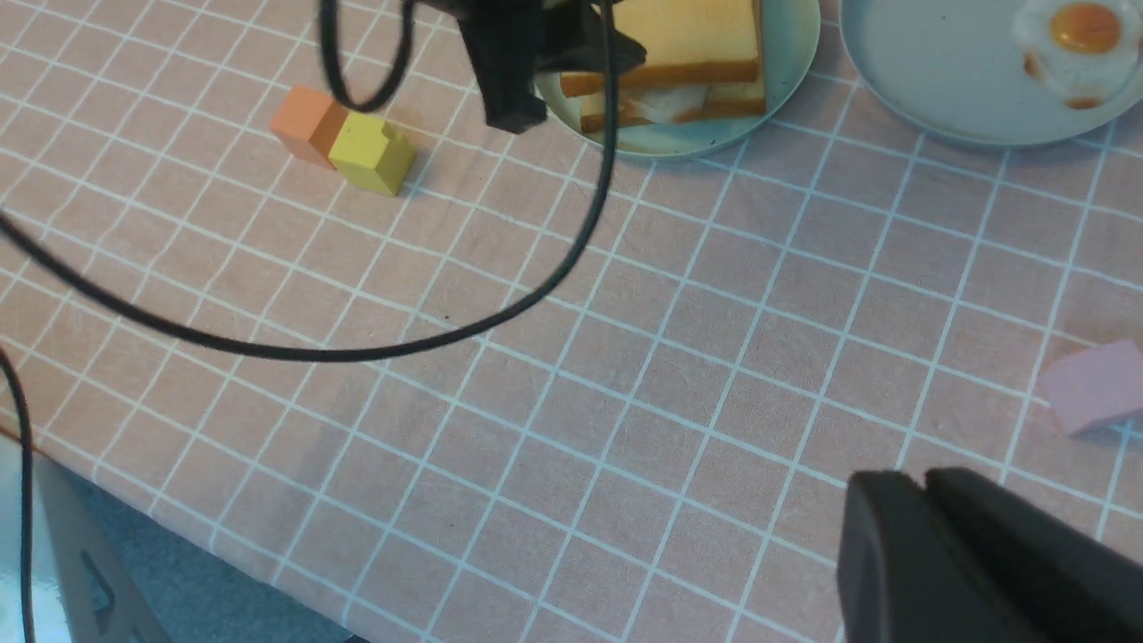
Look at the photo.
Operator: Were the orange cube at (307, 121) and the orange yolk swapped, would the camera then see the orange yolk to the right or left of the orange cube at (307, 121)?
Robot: left
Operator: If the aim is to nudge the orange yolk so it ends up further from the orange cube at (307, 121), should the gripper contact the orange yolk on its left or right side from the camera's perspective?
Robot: left
